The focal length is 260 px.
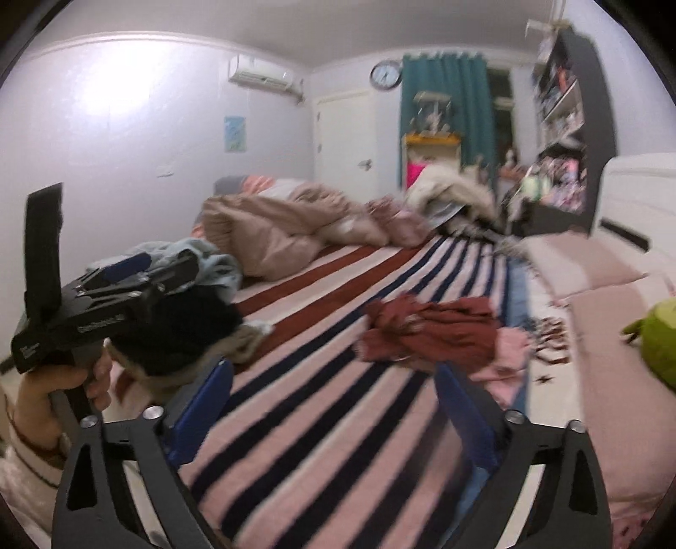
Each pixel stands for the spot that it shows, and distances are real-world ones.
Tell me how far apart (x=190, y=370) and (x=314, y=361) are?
218 millimetres

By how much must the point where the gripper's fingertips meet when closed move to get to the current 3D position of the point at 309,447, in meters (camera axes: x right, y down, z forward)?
(-0.029, 0.171, 0.162)

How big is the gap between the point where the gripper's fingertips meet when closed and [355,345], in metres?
0.381

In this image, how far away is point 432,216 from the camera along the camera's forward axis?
5.546 feet

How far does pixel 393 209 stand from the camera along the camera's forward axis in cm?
102.6

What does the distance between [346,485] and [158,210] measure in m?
2.278

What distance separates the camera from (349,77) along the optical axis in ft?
8.422

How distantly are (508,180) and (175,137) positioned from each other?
3289 millimetres

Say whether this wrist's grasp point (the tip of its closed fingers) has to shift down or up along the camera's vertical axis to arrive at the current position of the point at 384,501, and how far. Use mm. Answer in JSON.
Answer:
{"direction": "down", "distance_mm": 205}

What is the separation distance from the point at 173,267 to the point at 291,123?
340.0cm

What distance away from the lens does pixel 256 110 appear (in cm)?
234.0

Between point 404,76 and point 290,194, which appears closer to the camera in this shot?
point 290,194

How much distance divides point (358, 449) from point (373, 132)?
10.759ft

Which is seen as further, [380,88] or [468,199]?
[380,88]

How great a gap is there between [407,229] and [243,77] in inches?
98.31

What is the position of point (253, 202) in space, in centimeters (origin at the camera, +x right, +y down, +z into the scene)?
(-24.1, -26.6, 75.8)

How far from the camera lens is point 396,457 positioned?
27.2cm

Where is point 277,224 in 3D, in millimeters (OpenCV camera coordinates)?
(-176, -207, 825)

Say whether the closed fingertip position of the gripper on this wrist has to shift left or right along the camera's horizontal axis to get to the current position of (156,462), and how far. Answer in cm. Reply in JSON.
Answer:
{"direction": "left", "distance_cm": 5.1}

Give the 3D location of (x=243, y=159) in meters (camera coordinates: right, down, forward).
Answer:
(-0.921, -1.355, 2.413)

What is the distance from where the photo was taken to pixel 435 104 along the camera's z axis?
81.24 inches

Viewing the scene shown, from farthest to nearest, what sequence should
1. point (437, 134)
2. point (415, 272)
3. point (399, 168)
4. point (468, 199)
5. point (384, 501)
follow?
point (399, 168) > point (437, 134) > point (468, 199) > point (415, 272) > point (384, 501)

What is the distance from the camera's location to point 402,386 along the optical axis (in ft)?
1.285

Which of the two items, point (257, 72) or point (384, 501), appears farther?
point (257, 72)

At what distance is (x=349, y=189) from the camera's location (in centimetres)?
322.1

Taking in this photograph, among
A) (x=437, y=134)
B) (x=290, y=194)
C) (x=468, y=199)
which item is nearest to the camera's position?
(x=290, y=194)

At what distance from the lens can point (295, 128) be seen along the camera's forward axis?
289.2 cm
